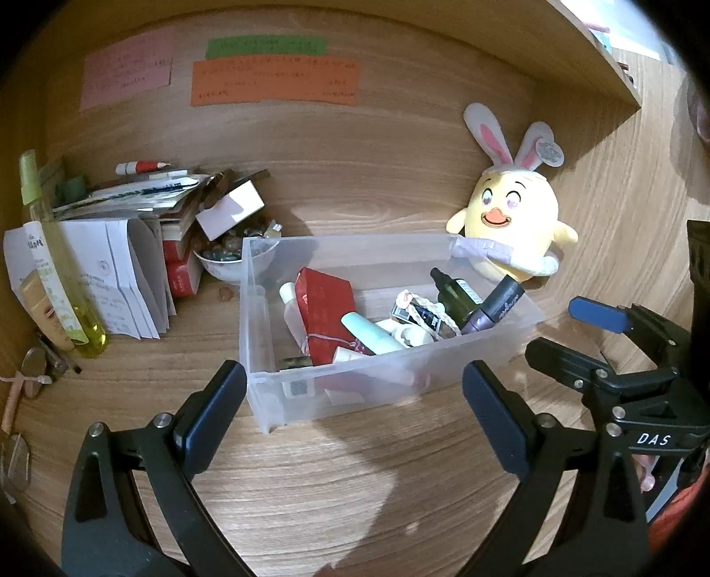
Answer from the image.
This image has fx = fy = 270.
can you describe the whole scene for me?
it's a wooden shelf or desk nook with a clear plastic bin of small bottles, tubes and other bits in the middle. there are papers and a bowl of odds and ends on the left, a yellow plush with bunny ears on the right, and paper notes stuck on the back wall. black gripper jaws reach in from the bottom and the right.
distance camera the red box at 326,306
252 millimeters or so.
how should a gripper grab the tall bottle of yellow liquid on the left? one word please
upright
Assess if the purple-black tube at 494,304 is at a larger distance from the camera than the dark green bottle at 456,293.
Nope
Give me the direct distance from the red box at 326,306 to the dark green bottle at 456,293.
Just about 146 millimeters.
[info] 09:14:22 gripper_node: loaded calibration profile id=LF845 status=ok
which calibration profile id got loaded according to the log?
the loaded calibration profile id was LF845.
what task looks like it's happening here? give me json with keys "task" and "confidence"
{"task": "picking up or sorting small items in a clear plastic bin", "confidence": "medium"}
